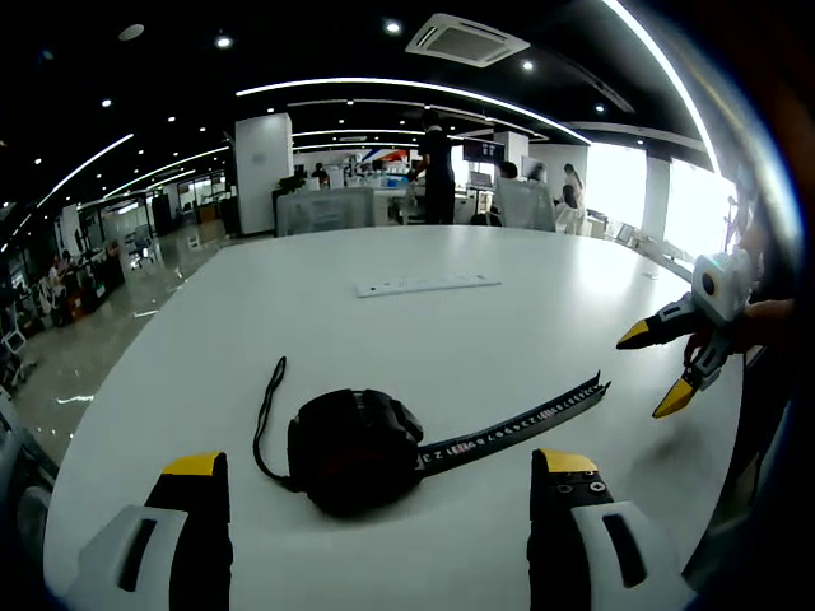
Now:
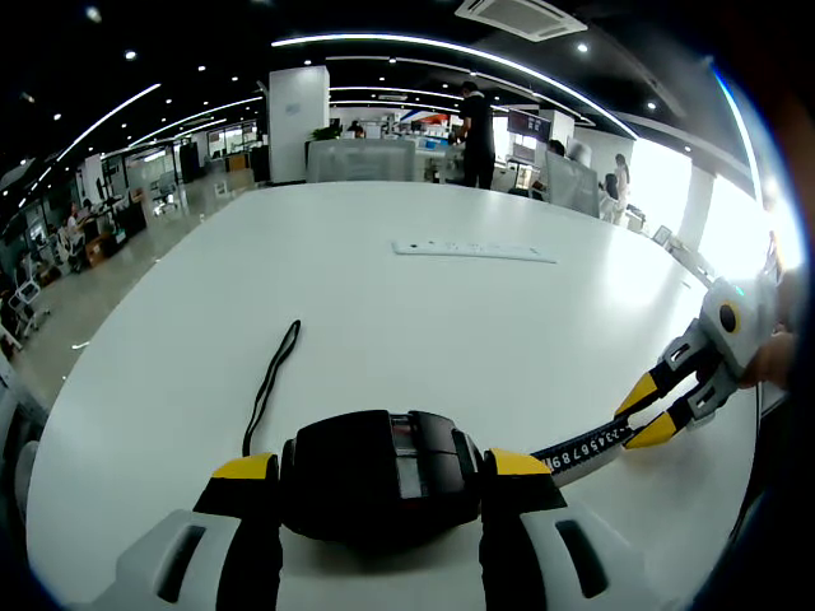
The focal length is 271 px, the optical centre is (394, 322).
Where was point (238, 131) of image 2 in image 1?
[207, 182]
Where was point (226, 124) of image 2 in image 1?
[195, 175]
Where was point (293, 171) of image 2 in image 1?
[262, 220]
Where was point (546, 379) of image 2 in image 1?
[489, 380]
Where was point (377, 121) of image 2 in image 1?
[340, 164]
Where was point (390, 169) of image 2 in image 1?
[353, 214]
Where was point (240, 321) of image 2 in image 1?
[237, 361]
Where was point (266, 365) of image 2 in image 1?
[263, 392]
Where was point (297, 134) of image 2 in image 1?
[264, 183]
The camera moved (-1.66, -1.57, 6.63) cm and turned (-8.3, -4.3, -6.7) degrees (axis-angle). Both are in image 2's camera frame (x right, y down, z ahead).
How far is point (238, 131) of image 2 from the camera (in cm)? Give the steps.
Same point in image 1: (207, 182)
Lens distortion: too large to triangulate
Depth by eye ≈ 396.7 cm
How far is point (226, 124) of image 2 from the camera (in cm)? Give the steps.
Same point in image 1: (195, 175)
Lens distortion: too large to triangulate
Depth by eye ≈ 382.0 cm
